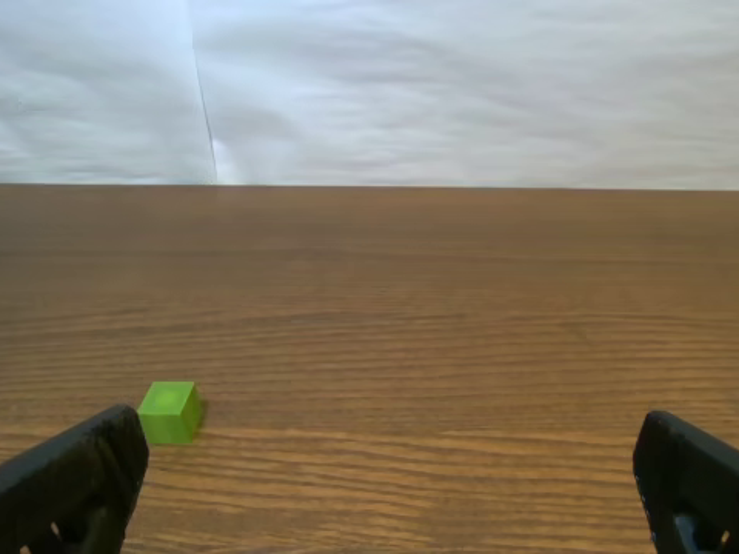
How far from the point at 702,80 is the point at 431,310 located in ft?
1.394

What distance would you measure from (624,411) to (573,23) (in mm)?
415

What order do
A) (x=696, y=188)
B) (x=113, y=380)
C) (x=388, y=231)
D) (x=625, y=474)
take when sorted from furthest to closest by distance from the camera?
(x=696, y=188) → (x=388, y=231) → (x=113, y=380) → (x=625, y=474)

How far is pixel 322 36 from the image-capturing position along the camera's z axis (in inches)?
21.50

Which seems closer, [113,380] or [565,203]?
[113,380]

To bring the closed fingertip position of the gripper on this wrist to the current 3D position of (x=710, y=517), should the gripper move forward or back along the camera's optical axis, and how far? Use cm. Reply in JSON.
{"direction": "back", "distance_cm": 2.5}

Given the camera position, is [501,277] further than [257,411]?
Yes

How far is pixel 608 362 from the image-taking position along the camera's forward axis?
0.355 m

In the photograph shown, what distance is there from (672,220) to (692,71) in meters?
0.167

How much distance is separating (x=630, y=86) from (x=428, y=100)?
0.743 feet

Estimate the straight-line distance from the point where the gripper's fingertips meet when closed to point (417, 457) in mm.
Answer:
208

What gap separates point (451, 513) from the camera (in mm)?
261

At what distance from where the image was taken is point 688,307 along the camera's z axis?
0.410 metres

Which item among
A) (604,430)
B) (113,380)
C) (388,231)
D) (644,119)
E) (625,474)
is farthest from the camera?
(644,119)

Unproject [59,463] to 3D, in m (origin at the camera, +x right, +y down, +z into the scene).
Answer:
(-0.048, 0.029, 0.078)

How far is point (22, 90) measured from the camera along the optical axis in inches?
23.58

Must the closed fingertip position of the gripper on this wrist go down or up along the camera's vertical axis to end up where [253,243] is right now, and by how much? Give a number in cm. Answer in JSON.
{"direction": "up", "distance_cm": 6.5}

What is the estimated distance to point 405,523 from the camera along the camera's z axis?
10.13 inches

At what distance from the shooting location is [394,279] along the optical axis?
454mm

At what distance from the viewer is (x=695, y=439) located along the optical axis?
3.22 inches

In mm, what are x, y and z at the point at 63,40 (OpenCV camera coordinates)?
(-335, -260, 565)

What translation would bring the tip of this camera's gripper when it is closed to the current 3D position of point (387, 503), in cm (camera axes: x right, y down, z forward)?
(0.6, 9.0, 16.8)

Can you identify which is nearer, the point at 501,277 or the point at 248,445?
the point at 248,445

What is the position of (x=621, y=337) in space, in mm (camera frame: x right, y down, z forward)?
(193, 47, 378)

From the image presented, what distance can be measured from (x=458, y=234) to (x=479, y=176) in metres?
0.139

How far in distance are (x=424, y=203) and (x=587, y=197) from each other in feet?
0.646

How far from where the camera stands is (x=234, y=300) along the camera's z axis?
0.432m
